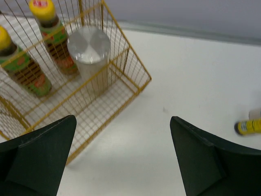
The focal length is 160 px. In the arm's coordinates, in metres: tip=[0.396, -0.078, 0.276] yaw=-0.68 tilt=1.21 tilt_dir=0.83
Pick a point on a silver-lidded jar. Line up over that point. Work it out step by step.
Silver-lidded jar: pixel (90, 57)
Going straight down, the gripper lands at: (107, 140)
Gap right in the image ≈ -0.044 m
Gap up in the image ≈ 0.110 m
Image right, in the arm's axes = (cos(yaw), sin(yaw)) = (cos(-0.68), sin(-0.68)) = (0.778, -0.629)
Image up, in the arm's axes = (-sin(yaw), cos(yaw)) = (0.629, 0.778)
Move = gap right × image right + gap up × image up = -0.044 × (0.778, -0.629) + 0.110 × (0.629, 0.778) = (0.035, 0.113) m
New position = tip + move = (0.396, -0.078) + (0.035, 0.113) = (0.431, 0.035) m
Distance to move = √(0.035² + 0.113²) = 0.118 m
Lined up before moving (within 0.02 m)? 0.118 ≥ 0.02, so no
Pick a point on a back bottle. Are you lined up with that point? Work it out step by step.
Back bottle: pixel (55, 39)
Going straight down, the gripper lands at: (107, 140)
Gap right in the image ≈ -0.108 m
Gap up in the image ≈ 0.158 m
Image right, in the arm's axes = (cos(yaw), sin(yaw)) = (cos(-0.68), sin(-0.68)) = (0.778, -0.629)
Image up, in the arm's axes = (-sin(yaw), cos(yaw)) = (0.629, 0.778)
Move = gap right × image right + gap up × image up = -0.108 × (0.778, -0.629) + 0.158 × (0.629, 0.778) = (0.015, 0.191) m
New position = tip + move = (0.396, -0.078) + (0.015, 0.191) = (0.411, 0.113) m
Distance to move = √(0.015² + 0.191²) = 0.192 m
Lined up (within 0.02 m)? 0.192 ≥ 0.02, so no
